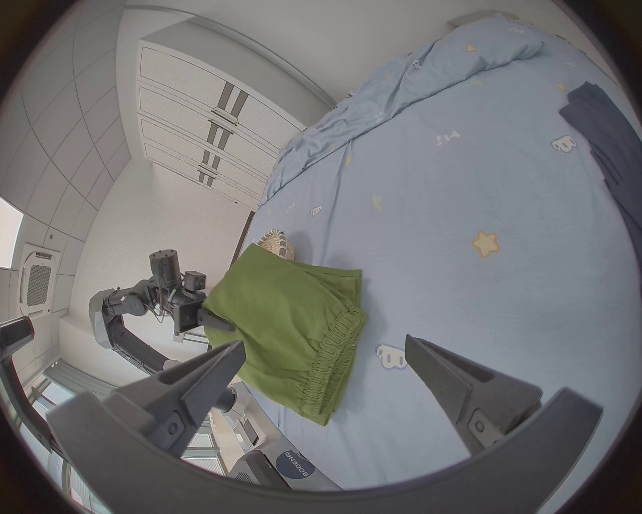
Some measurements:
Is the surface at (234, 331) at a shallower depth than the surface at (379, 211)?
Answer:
Yes.
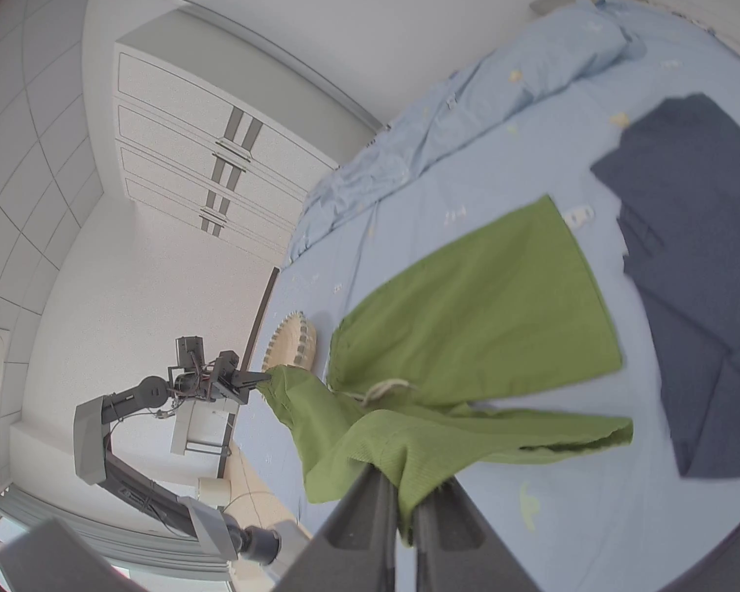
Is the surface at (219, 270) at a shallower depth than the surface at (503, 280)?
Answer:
No.
